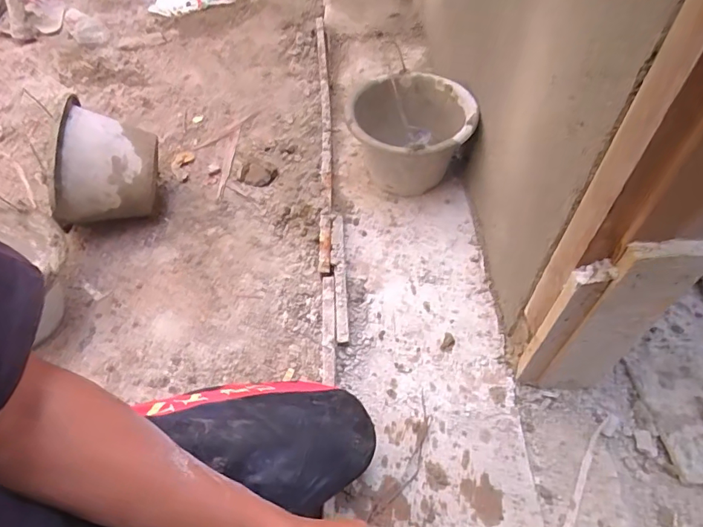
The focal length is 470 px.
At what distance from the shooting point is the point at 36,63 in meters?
1.38

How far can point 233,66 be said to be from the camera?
1.37 metres

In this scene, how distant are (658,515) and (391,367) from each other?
44.3 centimetres

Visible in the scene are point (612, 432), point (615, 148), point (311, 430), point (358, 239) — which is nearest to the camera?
point (615, 148)

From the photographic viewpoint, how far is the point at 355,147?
1078mm

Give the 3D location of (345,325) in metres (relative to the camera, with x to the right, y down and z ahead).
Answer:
(-0.010, 0.104, 0.787)

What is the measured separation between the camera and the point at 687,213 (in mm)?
479

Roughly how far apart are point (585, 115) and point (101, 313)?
2.703 ft

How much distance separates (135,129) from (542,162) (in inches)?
44.32

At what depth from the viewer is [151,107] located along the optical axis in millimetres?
1300

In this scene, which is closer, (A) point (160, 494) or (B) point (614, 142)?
(A) point (160, 494)

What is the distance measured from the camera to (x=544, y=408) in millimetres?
740

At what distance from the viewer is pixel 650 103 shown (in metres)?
0.41

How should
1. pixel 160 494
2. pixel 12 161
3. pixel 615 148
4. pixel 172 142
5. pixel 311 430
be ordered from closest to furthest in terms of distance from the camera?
pixel 160 494 < pixel 615 148 < pixel 311 430 < pixel 12 161 < pixel 172 142

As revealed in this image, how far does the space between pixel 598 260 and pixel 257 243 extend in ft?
2.09

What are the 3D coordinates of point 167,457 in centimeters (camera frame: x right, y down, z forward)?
(-14.6, 15.4, 37.3)

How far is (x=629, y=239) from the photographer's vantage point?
0.51 m

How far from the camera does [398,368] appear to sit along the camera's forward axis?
2.526 feet

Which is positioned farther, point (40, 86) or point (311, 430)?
point (40, 86)

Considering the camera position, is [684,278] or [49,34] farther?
[49,34]

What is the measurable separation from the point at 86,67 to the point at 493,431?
4.826 ft

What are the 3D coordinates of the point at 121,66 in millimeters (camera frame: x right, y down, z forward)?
(-695, -597, 1424)

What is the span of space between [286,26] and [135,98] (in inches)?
20.97
